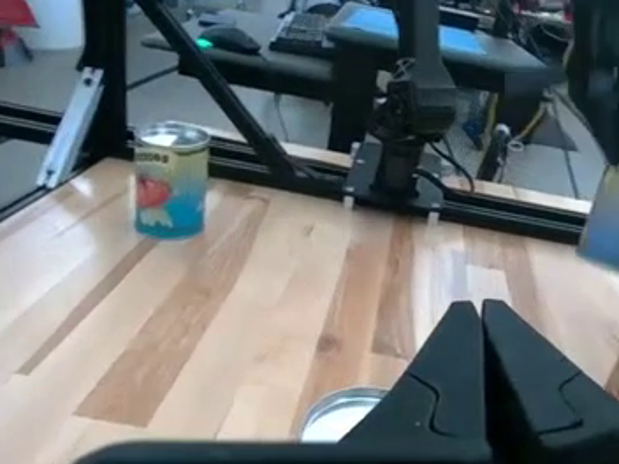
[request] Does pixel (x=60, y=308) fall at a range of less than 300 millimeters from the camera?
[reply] No
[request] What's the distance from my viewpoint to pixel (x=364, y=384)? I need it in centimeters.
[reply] 43.4 centimeters
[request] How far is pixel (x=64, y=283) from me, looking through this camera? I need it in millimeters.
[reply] 520 millimeters
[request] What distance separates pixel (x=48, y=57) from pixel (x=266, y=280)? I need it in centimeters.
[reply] 411.7 centimeters
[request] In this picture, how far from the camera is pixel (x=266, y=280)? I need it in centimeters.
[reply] 55.4 centimeters
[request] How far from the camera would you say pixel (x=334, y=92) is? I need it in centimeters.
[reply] 115.2 centimeters
